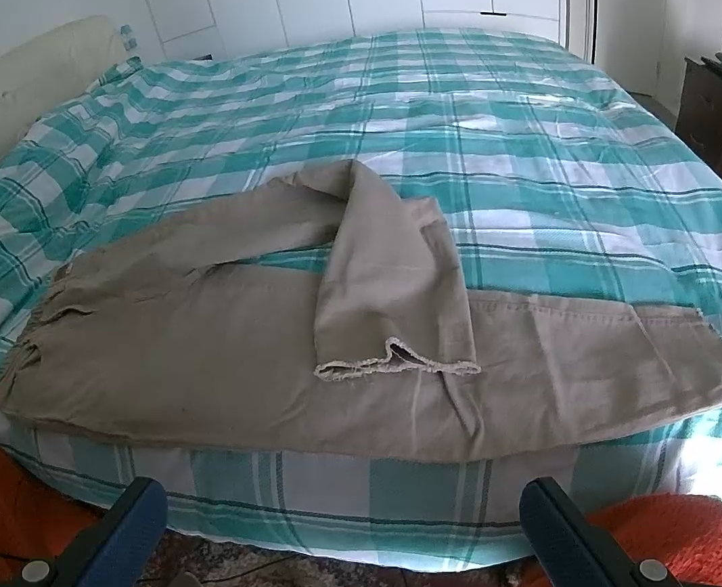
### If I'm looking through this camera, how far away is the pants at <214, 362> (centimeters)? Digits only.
39.8

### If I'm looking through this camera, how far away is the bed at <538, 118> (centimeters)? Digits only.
75.4

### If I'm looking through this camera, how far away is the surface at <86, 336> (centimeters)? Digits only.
45.5

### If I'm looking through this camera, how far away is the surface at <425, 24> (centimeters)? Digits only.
198.7

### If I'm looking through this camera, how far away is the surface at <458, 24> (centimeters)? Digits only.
195.6

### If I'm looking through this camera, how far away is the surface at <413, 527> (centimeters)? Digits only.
31.6

